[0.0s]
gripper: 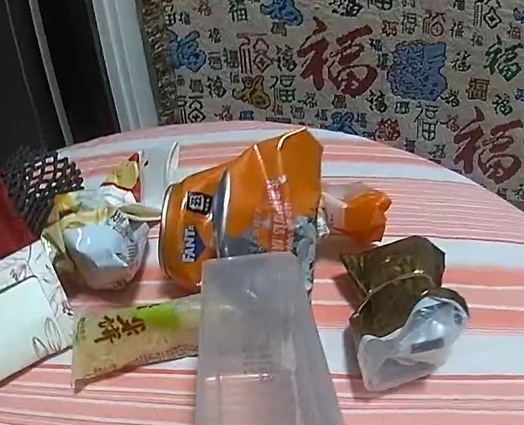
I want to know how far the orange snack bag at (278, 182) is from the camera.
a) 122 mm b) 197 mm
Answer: b) 197 mm
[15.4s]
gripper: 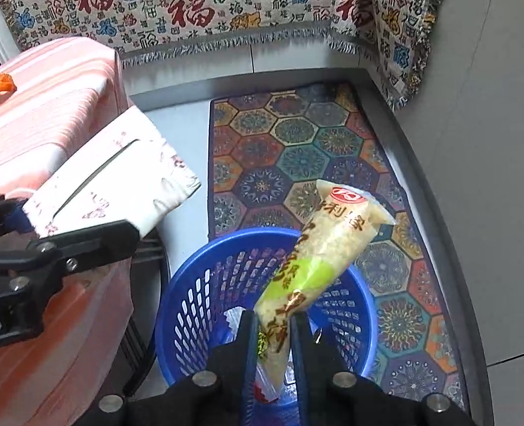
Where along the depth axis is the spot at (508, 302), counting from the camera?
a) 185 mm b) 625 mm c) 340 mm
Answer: c) 340 mm
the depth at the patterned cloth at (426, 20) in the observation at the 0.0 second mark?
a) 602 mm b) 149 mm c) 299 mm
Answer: a) 602 mm
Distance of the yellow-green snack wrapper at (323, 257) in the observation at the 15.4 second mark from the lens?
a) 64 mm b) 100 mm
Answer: b) 100 mm
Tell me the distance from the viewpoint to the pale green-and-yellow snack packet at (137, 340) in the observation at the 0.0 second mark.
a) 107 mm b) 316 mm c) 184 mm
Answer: c) 184 mm
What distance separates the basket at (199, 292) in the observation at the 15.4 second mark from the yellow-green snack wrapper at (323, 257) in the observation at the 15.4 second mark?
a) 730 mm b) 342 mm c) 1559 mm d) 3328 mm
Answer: b) 342 mm
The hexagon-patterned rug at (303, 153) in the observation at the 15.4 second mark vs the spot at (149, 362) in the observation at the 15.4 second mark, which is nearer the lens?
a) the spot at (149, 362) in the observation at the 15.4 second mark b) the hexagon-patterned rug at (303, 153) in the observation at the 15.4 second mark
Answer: a) the spot at (149, 362) in the observation at the 15.4 second mark
